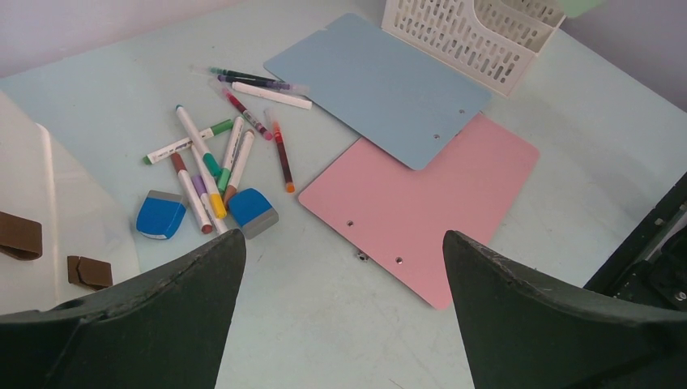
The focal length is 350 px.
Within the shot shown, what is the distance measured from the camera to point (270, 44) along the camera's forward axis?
579 mm

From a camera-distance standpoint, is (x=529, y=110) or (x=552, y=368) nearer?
(x=552, y=368)

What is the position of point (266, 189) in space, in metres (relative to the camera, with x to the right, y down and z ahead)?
(-0.100, -0.008, 0.445)

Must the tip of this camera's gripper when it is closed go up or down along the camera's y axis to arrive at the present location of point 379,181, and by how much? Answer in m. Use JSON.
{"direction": "up", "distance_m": 0.036}

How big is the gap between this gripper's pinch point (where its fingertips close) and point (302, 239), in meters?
0.27

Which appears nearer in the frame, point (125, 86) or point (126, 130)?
point (126, 130)

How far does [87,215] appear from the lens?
29.5 cm

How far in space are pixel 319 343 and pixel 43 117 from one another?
47.1cm

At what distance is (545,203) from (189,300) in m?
0.50

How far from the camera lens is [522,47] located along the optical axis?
0.50 m

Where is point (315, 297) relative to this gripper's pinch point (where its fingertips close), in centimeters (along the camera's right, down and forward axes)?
(-3.1, 9.4, 23.6)

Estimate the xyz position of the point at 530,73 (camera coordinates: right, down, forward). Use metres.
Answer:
(0.327, -0.216, 0.611)

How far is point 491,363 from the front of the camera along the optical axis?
0.330ft

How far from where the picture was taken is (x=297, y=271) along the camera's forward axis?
397mm

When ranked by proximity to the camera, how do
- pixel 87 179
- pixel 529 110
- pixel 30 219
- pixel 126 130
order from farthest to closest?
pixel 529 110 → pixel 126 130 → pixel 87 179 → pixel 30 219

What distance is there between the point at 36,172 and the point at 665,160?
781mm

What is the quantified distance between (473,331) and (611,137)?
1.969ft

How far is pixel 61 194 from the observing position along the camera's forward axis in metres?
0.26

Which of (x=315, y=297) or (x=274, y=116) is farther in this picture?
(x=274, y=116)

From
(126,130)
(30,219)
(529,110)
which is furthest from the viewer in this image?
(529,110)

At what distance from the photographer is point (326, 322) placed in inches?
14.71

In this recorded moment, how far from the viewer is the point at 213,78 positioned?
53.1 centimetres

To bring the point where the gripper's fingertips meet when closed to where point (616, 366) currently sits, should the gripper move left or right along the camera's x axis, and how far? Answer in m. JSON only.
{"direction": "right", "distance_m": 0.046}

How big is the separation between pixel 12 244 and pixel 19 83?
0.45 metres

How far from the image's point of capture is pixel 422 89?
0.55m

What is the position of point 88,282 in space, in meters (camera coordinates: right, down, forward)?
(-0.187, 0.063, 0.251)

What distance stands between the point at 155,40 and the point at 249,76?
0.585 feet
